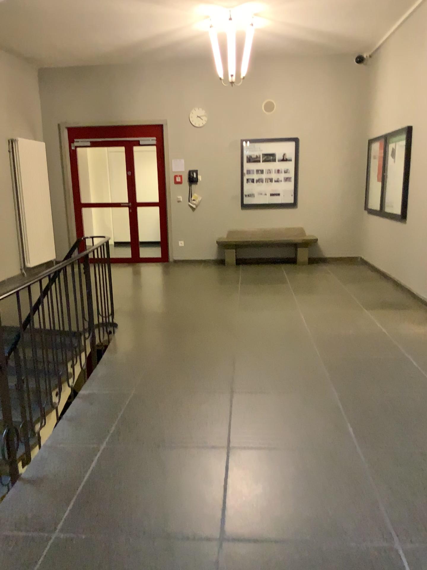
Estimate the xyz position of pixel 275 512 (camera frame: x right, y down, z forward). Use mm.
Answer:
(275, 1015, 2053)

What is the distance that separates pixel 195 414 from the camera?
2941 millimetres

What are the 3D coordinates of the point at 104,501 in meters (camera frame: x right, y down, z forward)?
(-0.49, 1.01, 2.15)

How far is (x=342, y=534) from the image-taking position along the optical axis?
1.91 m

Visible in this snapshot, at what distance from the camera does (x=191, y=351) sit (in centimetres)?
402

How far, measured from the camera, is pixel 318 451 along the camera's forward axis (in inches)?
98.7

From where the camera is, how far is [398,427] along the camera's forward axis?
2730 millimetres

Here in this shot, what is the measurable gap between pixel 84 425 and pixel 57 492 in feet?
2.11

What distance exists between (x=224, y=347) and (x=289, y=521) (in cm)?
217

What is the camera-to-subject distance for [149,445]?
103 inches

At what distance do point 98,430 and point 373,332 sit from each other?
2779mm

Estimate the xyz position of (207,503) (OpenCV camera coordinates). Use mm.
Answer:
(-26, 1009, 2121)

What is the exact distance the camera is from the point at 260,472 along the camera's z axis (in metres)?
2.34

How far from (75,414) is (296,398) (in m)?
1.43

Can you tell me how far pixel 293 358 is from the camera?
3836 millimetres

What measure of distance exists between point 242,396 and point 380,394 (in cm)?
92

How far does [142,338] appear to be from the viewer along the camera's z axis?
14.4ft
